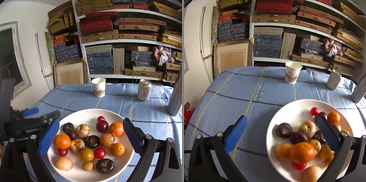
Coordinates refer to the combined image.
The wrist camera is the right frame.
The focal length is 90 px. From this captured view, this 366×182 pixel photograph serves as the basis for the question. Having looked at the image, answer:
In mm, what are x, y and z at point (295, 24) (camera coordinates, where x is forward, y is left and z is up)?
(830, -241, 849)

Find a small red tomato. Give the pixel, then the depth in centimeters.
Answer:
(314, 110), 23.6 centimeters

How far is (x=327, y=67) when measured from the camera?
1156 mm

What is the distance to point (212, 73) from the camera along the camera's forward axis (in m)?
1.130

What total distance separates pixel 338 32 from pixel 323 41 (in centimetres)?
30.7

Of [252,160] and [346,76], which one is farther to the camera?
[346,76]

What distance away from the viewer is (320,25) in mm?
811

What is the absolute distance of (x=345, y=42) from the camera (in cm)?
81.1

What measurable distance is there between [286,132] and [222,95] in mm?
268

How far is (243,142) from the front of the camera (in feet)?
0.598

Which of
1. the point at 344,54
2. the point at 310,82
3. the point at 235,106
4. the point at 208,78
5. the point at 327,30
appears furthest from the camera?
the point at 208,78

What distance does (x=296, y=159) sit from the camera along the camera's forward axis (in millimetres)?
111

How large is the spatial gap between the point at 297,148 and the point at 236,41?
1.269m

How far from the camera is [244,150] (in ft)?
0.543

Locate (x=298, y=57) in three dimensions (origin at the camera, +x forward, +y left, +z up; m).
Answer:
(1.125, -0.331, 0.476)

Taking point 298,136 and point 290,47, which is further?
point 290,47

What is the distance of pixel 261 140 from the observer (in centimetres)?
19.1

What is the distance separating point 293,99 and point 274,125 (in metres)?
0.146
